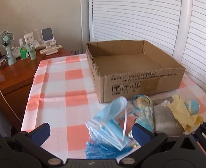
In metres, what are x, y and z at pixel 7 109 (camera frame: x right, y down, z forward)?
(-0.482, 0.119, 0.492)

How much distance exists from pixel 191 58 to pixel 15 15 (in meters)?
1.048

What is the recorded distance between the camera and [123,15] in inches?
27.42

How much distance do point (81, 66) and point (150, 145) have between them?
39.8 centimetres

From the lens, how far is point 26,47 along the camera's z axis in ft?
1.928

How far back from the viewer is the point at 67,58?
0.486m

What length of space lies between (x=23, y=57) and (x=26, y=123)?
553 mm

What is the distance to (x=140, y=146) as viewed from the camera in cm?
20.7

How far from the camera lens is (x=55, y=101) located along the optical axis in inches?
11.62

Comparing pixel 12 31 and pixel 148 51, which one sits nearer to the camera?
pixel 148 51

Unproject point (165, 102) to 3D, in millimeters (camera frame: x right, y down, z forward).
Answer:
(148, 40, 270)

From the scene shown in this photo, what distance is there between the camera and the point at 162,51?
0.393 metres

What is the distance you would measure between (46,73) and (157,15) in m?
0.574

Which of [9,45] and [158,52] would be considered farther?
[9,45]

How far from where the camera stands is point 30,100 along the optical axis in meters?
0.294

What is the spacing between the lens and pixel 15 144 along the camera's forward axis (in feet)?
0.234

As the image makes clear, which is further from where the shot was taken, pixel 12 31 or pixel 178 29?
pixel 12 31
